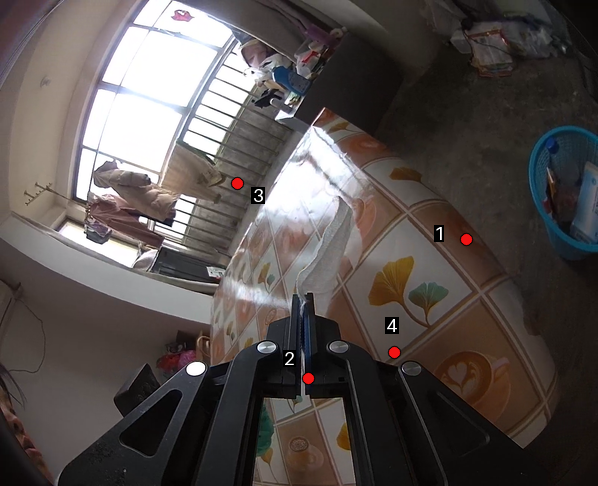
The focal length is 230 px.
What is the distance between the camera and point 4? 0.159 m
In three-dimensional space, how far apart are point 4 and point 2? 0.120 m
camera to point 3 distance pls 2.388 m
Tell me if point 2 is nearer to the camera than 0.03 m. no
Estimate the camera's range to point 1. 0.155 m
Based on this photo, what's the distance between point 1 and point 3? 2.501 m
